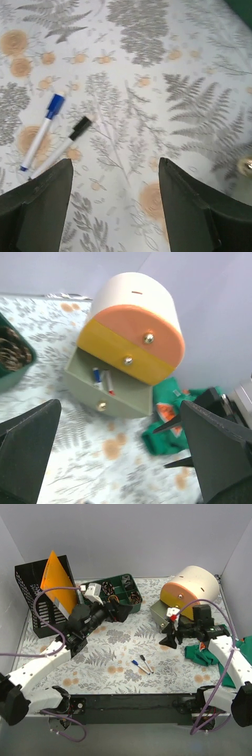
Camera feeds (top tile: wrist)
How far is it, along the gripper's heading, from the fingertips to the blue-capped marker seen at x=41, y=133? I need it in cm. Approx. 11.7 cm.
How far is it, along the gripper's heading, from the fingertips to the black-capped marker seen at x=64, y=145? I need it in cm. Approx. 10.4 cm.
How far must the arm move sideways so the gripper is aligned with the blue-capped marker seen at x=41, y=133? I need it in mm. For the blue-capped marker seen at x=41, y=133: 94 mm left.
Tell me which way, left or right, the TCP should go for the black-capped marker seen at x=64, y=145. Left!
